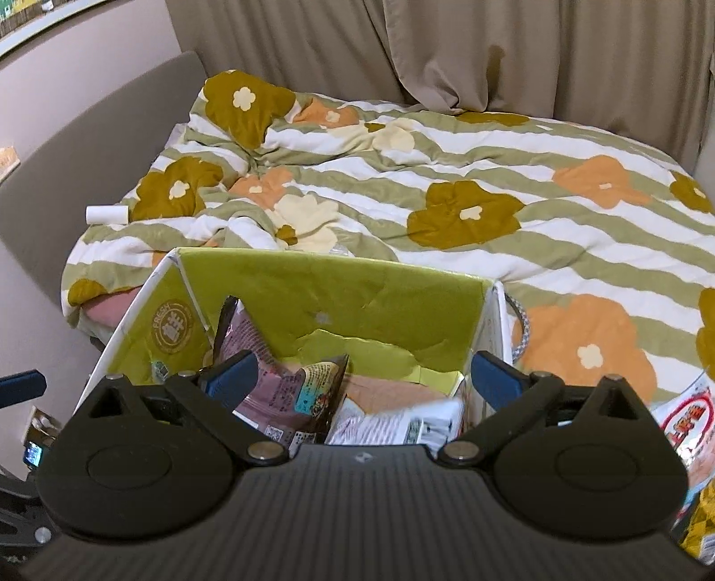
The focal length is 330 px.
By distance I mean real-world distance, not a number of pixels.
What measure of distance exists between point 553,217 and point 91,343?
1520 millimetres

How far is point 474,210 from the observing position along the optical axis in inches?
27.02

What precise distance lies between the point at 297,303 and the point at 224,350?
6.8 cm

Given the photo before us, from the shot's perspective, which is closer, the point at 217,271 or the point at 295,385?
the point at 295,385

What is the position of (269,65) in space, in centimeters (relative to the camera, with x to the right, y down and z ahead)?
(-39.5, -90.7, 117.3)

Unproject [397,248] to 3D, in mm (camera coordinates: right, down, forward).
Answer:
(71, -57, 657)

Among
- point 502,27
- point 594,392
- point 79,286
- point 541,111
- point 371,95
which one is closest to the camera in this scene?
point 594,392

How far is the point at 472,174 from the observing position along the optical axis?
77.0 centimetres

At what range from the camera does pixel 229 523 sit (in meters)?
0.037

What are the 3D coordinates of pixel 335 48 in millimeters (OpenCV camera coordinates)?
(-100, -885, 1065)

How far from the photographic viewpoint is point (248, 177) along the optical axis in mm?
943

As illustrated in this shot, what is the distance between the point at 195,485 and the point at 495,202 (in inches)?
29.35

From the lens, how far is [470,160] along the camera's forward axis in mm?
826

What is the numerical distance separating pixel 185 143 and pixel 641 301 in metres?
1.351

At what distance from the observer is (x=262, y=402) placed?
20.5cm

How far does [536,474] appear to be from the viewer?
45mm

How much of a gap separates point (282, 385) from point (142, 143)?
46.94 inches

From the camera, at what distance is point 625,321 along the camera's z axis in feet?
1.510

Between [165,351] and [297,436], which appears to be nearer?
[297,436]

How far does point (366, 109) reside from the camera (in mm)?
1106

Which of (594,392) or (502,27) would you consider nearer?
(594,392)

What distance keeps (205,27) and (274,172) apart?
896 millimetres

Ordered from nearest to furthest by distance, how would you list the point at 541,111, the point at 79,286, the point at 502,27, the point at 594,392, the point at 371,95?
the point at 594,392
the point at 79,286
the point at 502,27
the point at 541,111
the point at 371,95
